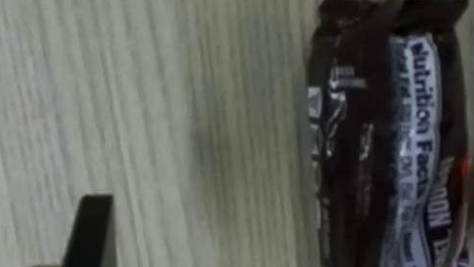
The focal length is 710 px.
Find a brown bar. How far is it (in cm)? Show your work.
Pixel: (387, 187)
Opposite edges: (314, 180), (466, 176)
Size in the image = sqrt((466 - 314)^2 + (180 - 176)^2) = 152 px
Actual size: about 3.3 cm
Distance from the camera = focal length * actual size / size in the image = 710 * 3.3 / 152 = 15.4 cm
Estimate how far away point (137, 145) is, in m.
0.192
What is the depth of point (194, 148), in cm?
18.9
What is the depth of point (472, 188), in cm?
17.6
